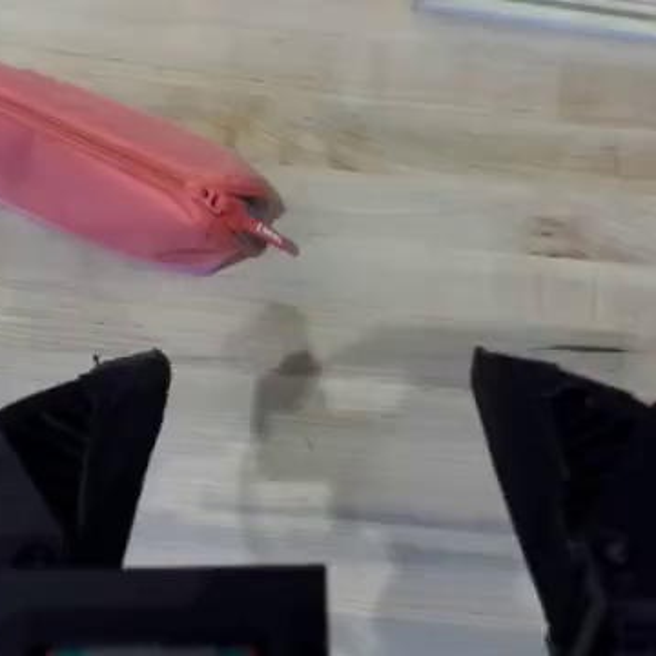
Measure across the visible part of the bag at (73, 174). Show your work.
Physical span ≈ 8.1 cm
Opposite edges: (54, 225), (103, 97)
Apparent span = √((103 − 54)² + (225 − 97)²) = 137 px
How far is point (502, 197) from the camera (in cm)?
43.9
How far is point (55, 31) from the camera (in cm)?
44.9
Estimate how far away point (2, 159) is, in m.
0.372
